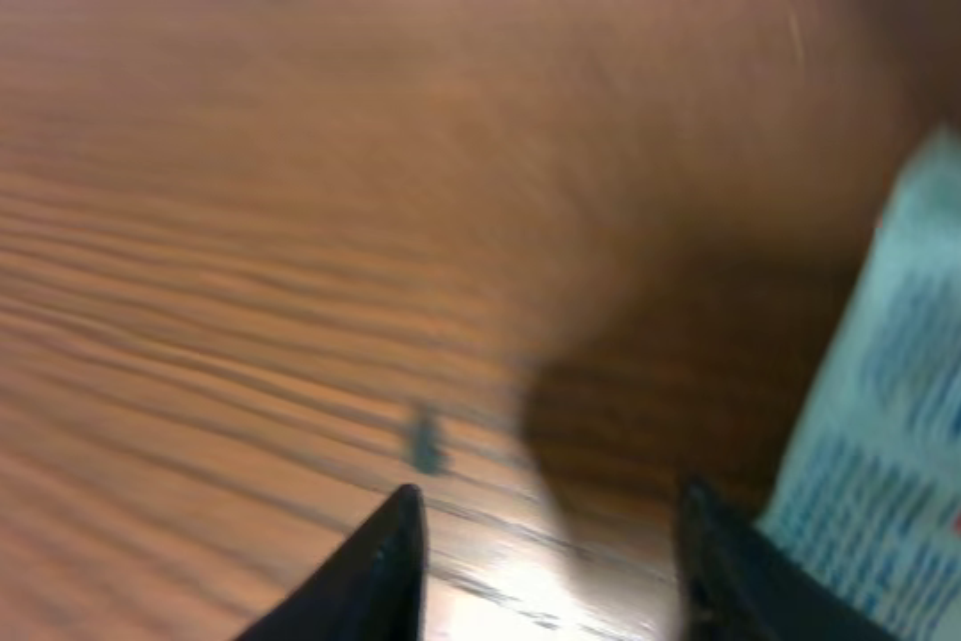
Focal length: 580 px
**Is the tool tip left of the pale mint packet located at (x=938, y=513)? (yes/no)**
Yes

